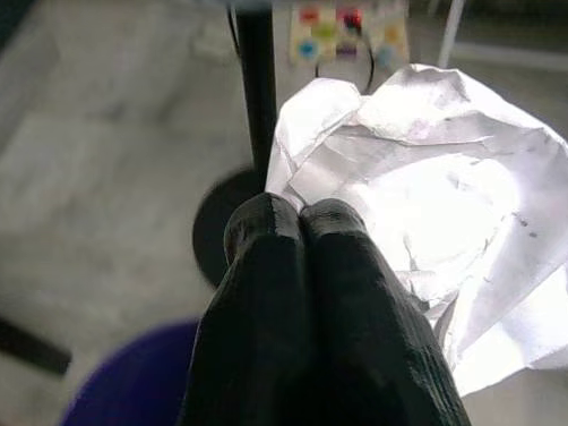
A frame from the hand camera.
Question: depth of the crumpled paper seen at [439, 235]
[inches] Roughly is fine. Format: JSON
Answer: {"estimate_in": 5}

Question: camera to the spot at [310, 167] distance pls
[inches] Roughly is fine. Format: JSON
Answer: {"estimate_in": 5}

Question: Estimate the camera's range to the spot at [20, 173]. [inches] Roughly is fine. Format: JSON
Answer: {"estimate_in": 34}

